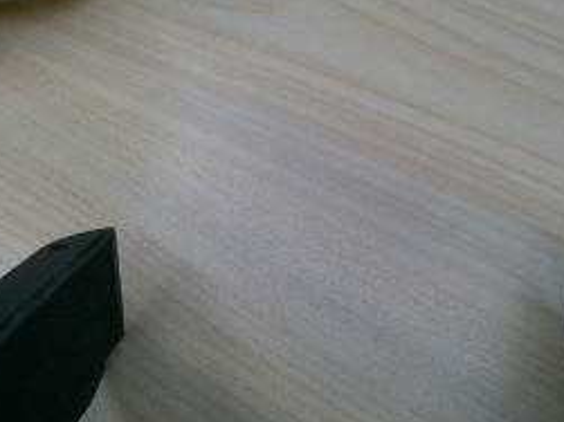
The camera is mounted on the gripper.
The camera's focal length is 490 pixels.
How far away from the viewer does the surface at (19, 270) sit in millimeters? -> 66
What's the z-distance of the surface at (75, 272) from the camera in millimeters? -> 67
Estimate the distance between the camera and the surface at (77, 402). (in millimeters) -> 70
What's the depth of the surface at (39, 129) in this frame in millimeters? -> 124
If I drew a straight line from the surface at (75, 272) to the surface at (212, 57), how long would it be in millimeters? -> 85
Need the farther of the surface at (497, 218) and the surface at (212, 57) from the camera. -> surface at (212, 57)
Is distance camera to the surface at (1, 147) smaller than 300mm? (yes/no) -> Yes.
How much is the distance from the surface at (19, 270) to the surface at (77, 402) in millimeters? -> 21
